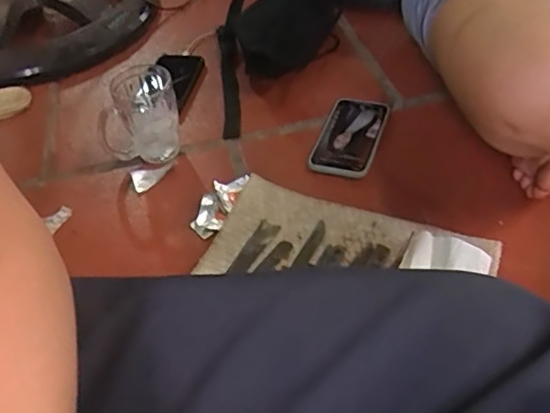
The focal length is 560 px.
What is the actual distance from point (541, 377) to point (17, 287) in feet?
0.782

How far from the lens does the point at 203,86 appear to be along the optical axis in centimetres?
90.5

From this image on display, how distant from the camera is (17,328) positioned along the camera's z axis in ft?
0.716

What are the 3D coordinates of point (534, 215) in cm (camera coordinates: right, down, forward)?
(30.1, 1.0, 64.4)

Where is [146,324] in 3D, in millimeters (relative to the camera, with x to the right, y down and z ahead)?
(-70, 64, 304)

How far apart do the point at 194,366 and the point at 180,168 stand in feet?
1.603

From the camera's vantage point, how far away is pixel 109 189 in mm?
737

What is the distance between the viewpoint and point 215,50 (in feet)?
3.039

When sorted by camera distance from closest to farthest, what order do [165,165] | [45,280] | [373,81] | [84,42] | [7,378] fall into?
[7,378] < [45,280] < [165,165] < [373,81] < [84,42]

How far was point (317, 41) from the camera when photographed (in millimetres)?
864

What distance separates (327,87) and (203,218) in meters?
0.297

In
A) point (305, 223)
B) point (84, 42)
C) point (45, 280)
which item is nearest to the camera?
point (45, 280)

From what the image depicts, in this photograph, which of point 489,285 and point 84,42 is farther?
point 84,42

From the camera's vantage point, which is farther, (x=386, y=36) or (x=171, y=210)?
(x=386, y=36)

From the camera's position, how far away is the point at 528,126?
1.701 feet

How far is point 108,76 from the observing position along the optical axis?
3.069 feet

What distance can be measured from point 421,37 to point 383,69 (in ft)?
0.396

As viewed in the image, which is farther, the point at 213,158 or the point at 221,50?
the point at 221,50

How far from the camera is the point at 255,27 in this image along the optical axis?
2.946ft

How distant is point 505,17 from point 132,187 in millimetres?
483

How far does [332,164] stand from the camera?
28.34 inches

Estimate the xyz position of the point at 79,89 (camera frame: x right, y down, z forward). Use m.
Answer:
(-0.313, -0.187, 0.891)

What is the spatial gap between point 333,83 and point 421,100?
0.430 feet
